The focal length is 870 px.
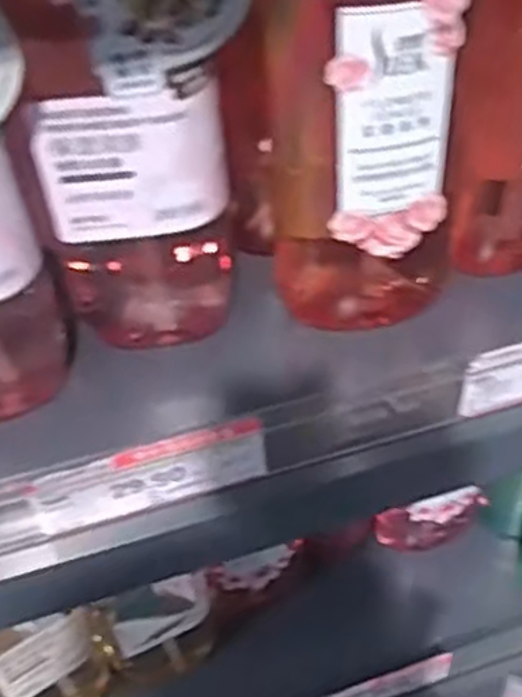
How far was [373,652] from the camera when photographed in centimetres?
77.1

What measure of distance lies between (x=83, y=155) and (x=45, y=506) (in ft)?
0.474

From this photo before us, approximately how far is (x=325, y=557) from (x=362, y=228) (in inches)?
15.13

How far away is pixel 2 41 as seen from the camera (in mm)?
331

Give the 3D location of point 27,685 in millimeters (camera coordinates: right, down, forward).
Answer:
(-161, 231, 579)

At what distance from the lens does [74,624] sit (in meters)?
0.576

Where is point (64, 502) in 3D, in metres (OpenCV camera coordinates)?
(-0.083, 0.067, 0.375)

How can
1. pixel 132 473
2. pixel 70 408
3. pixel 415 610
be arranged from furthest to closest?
pixel 415 610, pixel 70 408, pixel 132 473

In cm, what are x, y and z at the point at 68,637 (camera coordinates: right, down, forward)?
(-13.2, 19.7, 57.9)

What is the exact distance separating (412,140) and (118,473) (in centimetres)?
19.0

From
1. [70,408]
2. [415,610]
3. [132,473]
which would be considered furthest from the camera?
[415,610]

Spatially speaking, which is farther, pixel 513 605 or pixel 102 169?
pixel 513 605

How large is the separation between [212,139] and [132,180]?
3.9cm

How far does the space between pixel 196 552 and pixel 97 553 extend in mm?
48

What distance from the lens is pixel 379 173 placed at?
40.5cm

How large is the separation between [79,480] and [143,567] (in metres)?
0.067

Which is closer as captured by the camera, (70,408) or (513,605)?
(70,408)

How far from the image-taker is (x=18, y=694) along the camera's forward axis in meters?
0.576

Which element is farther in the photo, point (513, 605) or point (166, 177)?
point (513, 605)

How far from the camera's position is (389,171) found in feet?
1.333

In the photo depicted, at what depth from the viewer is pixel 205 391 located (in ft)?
1.606

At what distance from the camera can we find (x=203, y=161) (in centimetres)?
40.5

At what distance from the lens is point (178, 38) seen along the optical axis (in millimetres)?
367
